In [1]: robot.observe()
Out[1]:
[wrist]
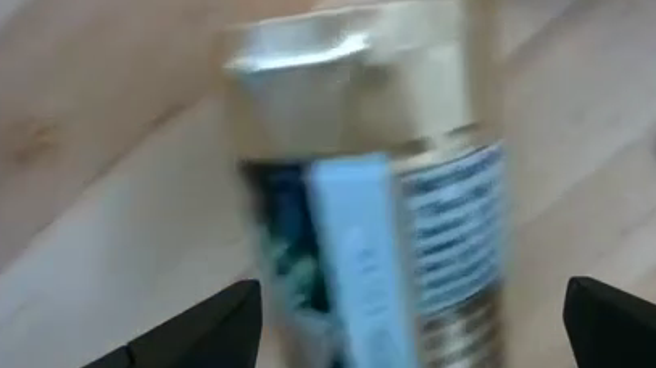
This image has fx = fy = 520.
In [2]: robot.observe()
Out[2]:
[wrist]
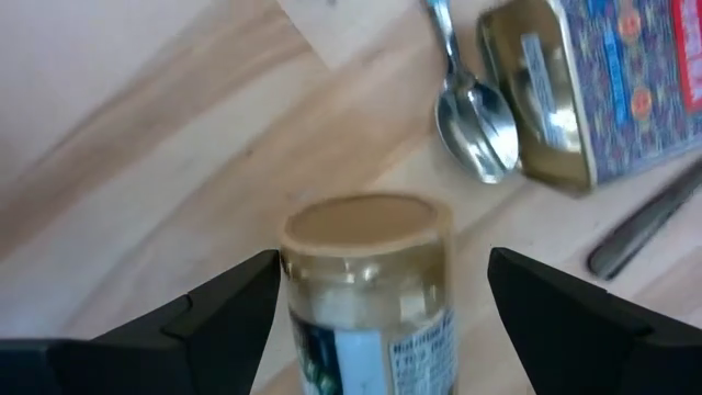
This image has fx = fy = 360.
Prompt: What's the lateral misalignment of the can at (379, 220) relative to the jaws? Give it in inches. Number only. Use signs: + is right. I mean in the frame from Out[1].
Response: -0.3

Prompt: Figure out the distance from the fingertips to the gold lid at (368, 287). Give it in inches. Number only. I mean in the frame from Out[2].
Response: 0.7

